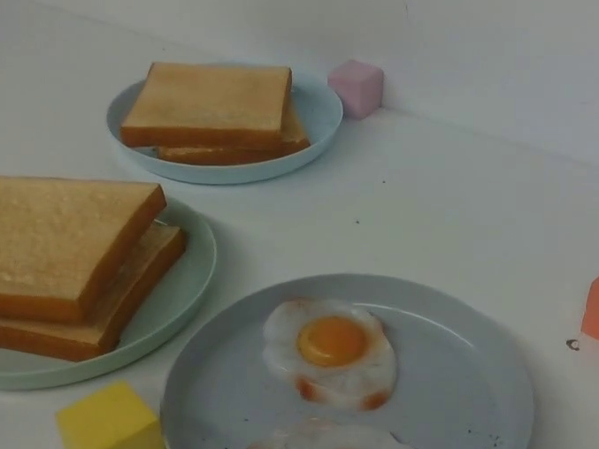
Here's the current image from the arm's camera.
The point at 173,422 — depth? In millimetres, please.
About 401 millimetres

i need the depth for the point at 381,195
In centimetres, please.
About 59.4 centimetres

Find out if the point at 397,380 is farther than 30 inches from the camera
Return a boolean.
False

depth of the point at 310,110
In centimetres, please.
About 69.4 centimetres

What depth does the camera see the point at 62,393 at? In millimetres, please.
About 438 millimetres

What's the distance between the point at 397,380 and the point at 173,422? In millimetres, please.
About 120 millimetres

